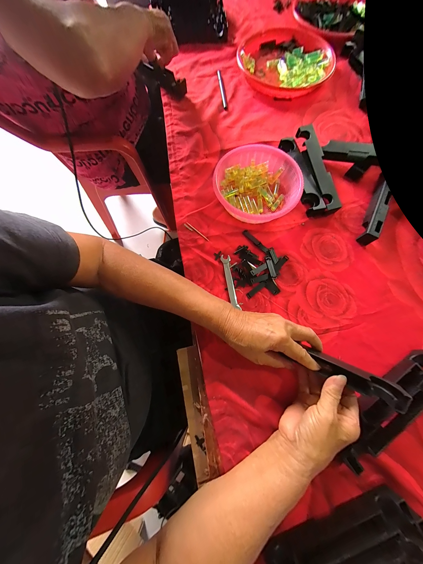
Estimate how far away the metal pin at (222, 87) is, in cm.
48.9
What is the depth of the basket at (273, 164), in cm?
37.8
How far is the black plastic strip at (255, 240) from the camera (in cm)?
37.0
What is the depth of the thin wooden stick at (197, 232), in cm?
37.3
